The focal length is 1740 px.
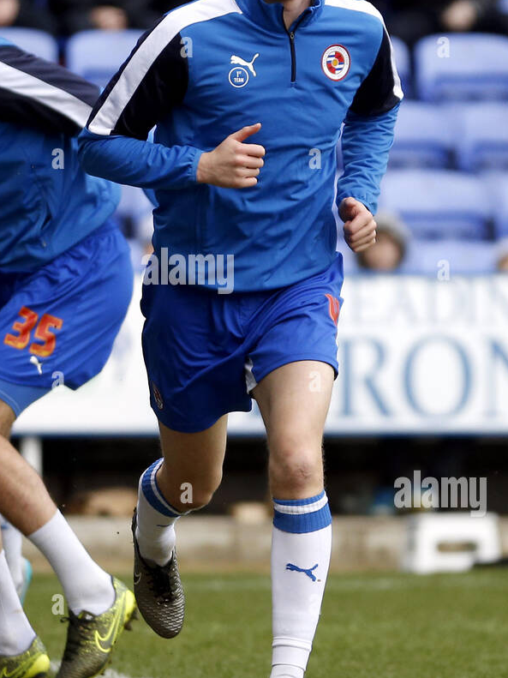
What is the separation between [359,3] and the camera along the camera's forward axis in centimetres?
490

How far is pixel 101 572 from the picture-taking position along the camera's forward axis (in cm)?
516

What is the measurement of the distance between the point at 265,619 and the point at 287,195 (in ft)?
12.0

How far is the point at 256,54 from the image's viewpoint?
183 inches

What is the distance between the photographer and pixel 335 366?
15.2ft

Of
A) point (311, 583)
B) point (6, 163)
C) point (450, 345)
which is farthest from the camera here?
point (450, 345)

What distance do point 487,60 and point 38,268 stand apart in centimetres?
877

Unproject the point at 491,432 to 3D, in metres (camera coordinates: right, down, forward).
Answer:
(1.47, 0.58, 10.87)

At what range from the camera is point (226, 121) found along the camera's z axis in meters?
4.69

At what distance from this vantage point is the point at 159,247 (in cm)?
486

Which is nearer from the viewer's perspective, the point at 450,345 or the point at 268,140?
the point at 268,140

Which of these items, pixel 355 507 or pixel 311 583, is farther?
pixel 355 507

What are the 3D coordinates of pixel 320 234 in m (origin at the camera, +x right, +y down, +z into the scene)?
(0.18, -0.29, 4.82)

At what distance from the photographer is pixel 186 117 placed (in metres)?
4.77

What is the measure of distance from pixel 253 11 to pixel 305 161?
1.40 ft

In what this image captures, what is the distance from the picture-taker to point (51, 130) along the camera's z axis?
5268 mm

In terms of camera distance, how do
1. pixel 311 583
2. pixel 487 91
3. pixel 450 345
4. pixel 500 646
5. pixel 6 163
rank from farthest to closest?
1. pixel 487 91
2. pixel 450 345
3. pixel 500 646
4. pixel 6 163
5. pixel 311 583

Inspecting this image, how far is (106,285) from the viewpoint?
546cm

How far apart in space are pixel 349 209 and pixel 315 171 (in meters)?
0.16

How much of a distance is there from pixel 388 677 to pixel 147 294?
6.28 feet

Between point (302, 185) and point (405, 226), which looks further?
point (405, 226)

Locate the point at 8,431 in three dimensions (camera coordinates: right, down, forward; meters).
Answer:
(-0.73, 0.28, 5.19)

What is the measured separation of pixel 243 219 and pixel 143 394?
6024 mm
